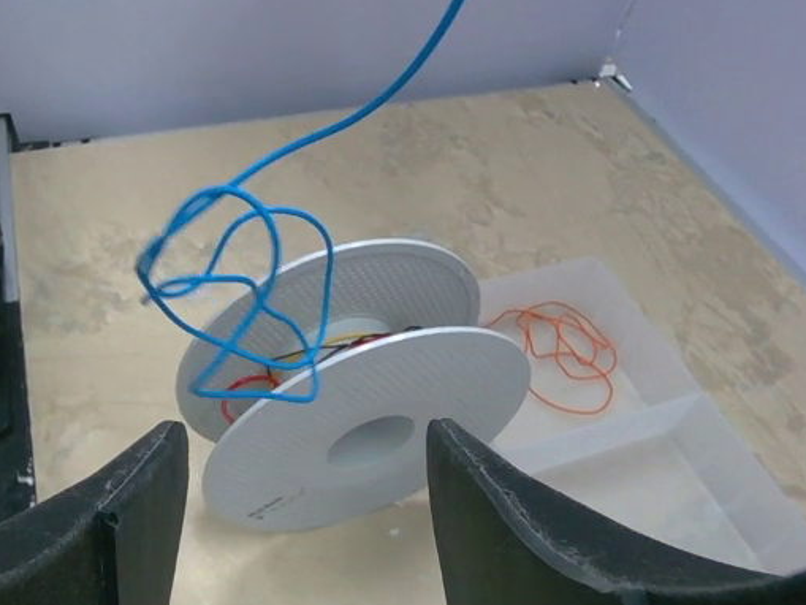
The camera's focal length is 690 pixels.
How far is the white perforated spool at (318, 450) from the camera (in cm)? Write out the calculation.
True size: about 19.1 cm
Endpoints: (206, 501), (525, 356)
Size in pixels = sqrt((525 - 206)^2 + (501 - 356)^2) = 350 px
Depth = focal length * true size / size in pixels = 690 * 19.1 / 350 = 37.7 cm
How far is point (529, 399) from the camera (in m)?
0.545
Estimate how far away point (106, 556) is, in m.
0.089
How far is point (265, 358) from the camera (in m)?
0.394
